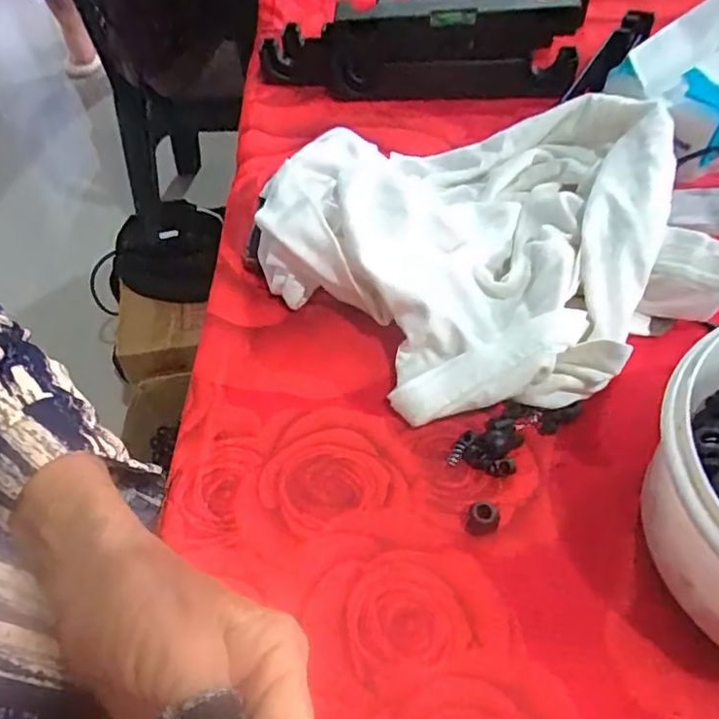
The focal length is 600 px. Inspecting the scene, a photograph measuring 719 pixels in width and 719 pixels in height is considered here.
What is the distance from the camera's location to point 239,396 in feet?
1.125

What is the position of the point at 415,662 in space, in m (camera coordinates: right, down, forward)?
(0.024, 0.131, 0.242)

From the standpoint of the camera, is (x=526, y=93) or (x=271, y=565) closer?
(x=271, y=565)

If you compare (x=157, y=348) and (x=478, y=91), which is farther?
(x=157, y=348)

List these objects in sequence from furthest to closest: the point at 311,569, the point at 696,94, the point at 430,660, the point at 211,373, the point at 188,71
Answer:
the point at 188,71 > the point at 696,94 > the point at 211,373 > the point at 311,569 > the point at 430,660

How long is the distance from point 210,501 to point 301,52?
43.4 cm

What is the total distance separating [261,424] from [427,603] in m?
0.132

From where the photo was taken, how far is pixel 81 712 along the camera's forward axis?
0.201 metres

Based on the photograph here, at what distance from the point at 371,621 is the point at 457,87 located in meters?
0.437

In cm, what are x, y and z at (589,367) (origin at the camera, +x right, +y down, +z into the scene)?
(11.6, 0.6, 30.8)

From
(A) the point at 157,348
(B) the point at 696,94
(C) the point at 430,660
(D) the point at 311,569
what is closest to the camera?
(C) the point at 430,660

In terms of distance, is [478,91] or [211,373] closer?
[211,373]

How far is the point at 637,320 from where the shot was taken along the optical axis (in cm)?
35.3

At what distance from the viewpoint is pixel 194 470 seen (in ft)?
1.030

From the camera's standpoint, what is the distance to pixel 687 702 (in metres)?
0.227

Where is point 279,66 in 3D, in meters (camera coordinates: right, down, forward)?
(-0.073, -0.256, 0.572)

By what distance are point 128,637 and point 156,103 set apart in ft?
3.061

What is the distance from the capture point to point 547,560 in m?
0.274

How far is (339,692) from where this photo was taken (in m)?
0.235

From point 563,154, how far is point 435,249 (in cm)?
13.8

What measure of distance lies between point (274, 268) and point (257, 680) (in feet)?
0.820

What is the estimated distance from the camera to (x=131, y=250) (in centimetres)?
88.1

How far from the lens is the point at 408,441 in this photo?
0.316 metres
